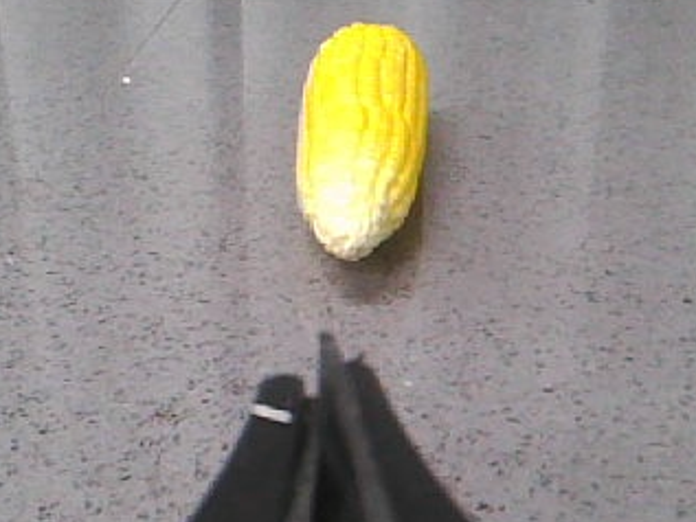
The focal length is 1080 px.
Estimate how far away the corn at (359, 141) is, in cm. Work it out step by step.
Real size ≈ 4.7 cm
Opposite edges: (297, 136), (426, 147)
Size in the image = √((426 - 297)² + (147 - 136)²) = 129 px
Distance from the camera = focal length × real size / size in the image = 1080 × 4.7 / 129 = 39.3 cm
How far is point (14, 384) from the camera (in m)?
0.30
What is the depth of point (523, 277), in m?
0.36
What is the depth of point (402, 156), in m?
0.37
